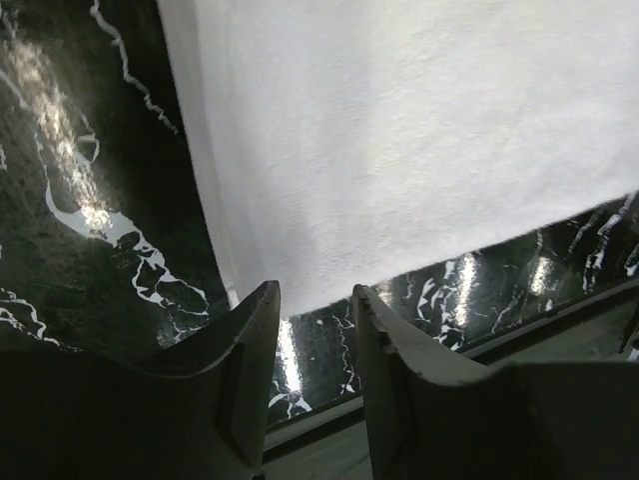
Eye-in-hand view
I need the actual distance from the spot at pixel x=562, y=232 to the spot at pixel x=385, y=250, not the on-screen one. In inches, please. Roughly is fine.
Roughly 7 in.

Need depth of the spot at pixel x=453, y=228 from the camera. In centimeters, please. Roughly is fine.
Roughly 21 cm.

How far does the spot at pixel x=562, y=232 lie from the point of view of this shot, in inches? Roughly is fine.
Roughly 11 in.

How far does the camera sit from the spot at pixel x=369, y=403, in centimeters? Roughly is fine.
Roughly 11 cm.

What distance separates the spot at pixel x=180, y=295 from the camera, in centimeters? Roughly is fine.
Roughly 19 cm.

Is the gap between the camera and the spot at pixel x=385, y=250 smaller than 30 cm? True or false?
True.

